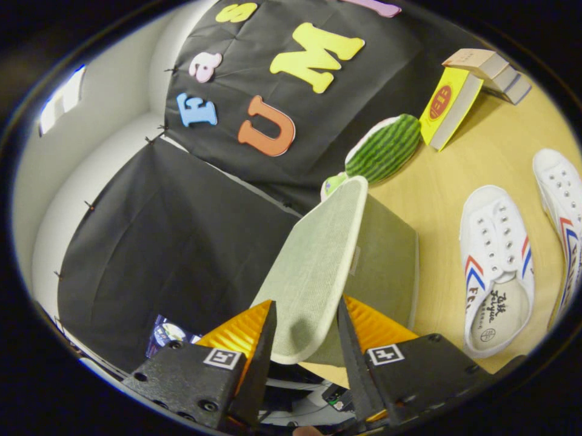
What's the range from the camera to the desk at (x=456, y=175), in mm? Roughly is fine. Say it as you would aloud.

Two hundred sixty-three millimetres

depth check: the storage box at (x=388, y=260) vs the surface at (x=227, y=168), which is farther

The surface at (x=227, y=168)

Give me the depth of the surface at (x=206, y=254). Answer in mm. Roughly is fine. Say it as you would aloud.

Nine hundred ninety-eight millimetres

What's the depth of the black cloth wall at (x=182, y=237) in this frame, in mm? Roughly is fine. Say it as you would aloud.

Nine hundred sixty-three millimetres

